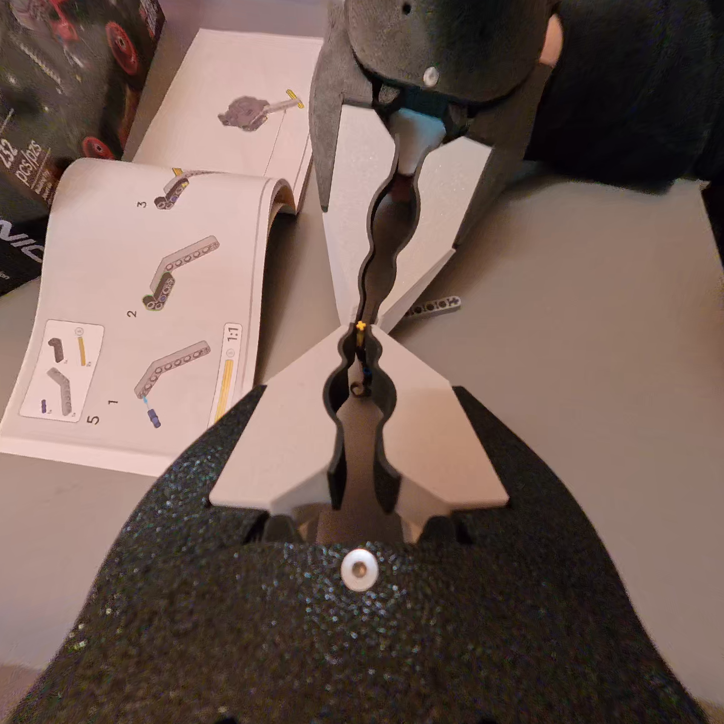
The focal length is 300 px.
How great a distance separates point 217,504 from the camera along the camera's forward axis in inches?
2.51

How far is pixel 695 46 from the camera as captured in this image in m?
0.175

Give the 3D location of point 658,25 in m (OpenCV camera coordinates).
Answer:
(0.166, -0.188, 0.170)

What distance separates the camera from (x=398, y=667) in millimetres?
40

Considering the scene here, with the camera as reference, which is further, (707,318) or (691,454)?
(707,318)

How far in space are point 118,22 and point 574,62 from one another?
0.316 metres

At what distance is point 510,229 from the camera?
0.702 feet

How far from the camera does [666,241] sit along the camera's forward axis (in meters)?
0.213

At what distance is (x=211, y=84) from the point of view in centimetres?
25.2

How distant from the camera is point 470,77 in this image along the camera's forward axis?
11.5 cm

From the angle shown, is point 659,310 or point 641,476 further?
point 659,310

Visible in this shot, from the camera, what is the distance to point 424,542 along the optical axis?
0.057 m

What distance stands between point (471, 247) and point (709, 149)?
18.6cm

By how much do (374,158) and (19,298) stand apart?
8.96 inches

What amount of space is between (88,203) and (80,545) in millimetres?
180

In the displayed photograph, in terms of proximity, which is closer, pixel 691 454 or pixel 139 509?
pixel 139 509

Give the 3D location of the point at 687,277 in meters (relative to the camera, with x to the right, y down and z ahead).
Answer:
(0.218, -0.057, 0.204)
